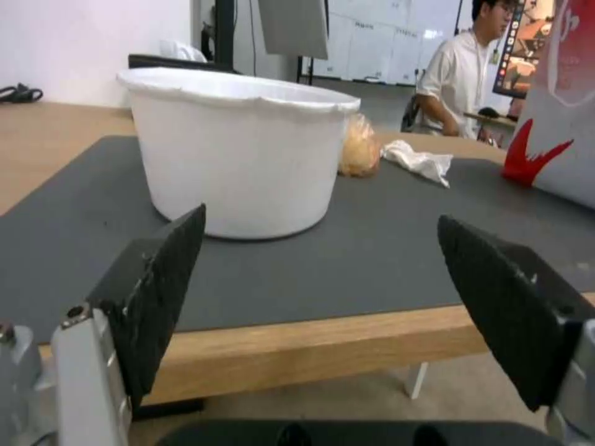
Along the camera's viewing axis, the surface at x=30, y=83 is 0.65 metres out.
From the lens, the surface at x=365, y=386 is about 1.22 metres away.
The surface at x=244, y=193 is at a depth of 0.25 metres.
